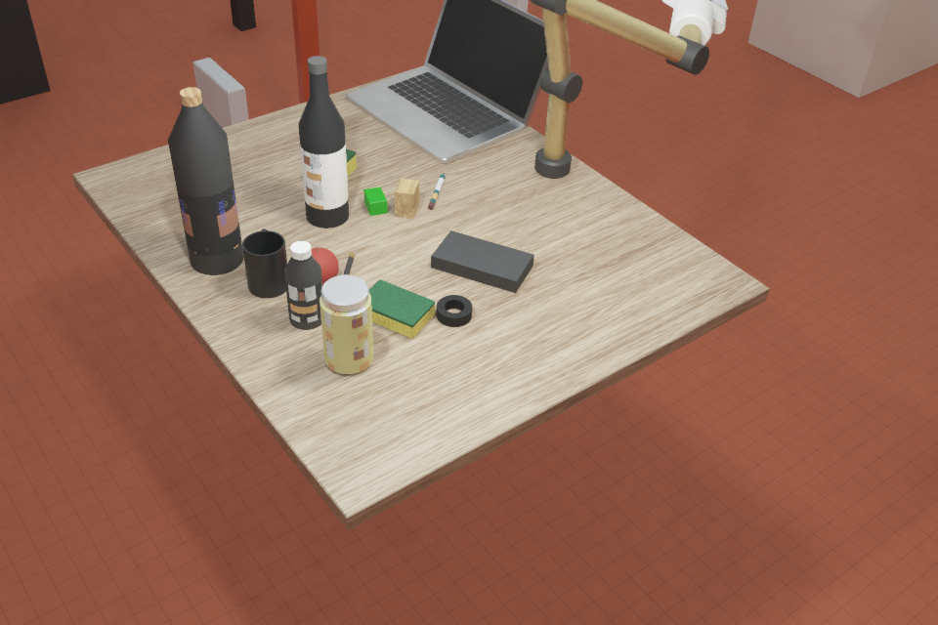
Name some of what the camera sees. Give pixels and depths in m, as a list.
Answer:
- laptop (465,81): 2.132 m

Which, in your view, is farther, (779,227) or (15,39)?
(15,39)

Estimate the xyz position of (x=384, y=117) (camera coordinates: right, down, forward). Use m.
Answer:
(-0.171, -0.394, 2.035)

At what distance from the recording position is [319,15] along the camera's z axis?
435.0 cm

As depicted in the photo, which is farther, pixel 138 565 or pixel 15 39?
pixel 15 39

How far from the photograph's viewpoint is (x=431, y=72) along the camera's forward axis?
86.12 inches

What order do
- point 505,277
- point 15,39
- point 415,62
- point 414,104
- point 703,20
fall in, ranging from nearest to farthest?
point 505,277 < point 703,20 < point 414,104 < point 15,39 < point 415,62

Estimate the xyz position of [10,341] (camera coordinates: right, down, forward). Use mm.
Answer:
(-1247, 78, 2733)

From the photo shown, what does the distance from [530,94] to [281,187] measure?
537 millimetres

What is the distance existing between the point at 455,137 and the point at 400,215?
0.28 m

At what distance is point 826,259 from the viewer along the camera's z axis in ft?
10.33

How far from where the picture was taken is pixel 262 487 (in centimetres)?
238.4

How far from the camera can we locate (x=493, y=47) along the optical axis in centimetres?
206.9

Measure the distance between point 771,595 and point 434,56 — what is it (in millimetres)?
1393

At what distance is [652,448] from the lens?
8.277 ft

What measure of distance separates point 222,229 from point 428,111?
617 mm

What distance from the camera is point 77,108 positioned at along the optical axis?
3.68 metres

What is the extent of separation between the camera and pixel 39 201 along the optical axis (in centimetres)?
323.0
